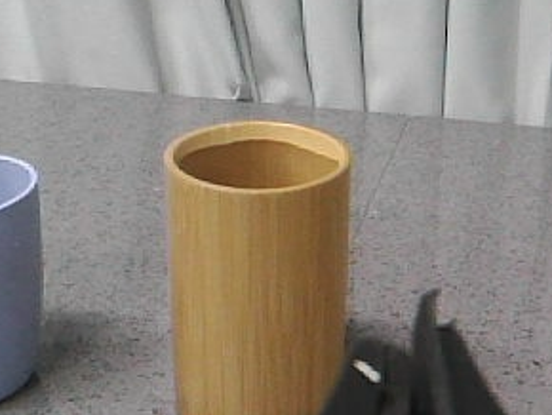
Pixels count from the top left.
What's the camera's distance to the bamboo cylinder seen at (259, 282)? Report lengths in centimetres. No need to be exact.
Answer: 40cm
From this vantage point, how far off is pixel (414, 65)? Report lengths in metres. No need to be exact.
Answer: 0.81m
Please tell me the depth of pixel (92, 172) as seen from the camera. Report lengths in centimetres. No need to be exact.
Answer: 73cm
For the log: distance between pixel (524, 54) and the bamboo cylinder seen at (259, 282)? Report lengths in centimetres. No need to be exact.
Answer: 48cm
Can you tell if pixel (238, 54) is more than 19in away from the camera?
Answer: yes
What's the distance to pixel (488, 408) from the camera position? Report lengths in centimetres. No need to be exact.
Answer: 9cm
